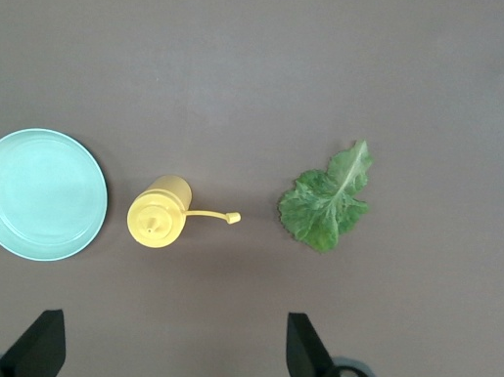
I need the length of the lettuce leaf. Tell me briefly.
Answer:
close to 0.166 metres
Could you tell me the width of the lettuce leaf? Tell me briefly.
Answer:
Just about 0.103 metres.
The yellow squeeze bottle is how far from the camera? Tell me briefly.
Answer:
Depth: 0.402 metres.
